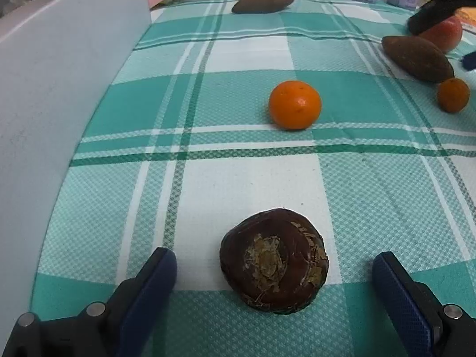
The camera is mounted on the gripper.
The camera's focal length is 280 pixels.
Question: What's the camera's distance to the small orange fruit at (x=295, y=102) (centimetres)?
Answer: Approximately 15.7 centimetres.

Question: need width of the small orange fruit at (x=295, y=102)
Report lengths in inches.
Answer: Probably around 1.3 inches.

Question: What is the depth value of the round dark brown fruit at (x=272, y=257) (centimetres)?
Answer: Roughly 9.5 centimetres.

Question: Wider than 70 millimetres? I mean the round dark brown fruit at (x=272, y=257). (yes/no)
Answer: no

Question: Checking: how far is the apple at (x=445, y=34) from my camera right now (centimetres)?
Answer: Looks like 25.7 centimetres.

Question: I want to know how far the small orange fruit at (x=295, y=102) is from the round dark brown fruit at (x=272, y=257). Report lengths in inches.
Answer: That's roughly 3.8 inches.

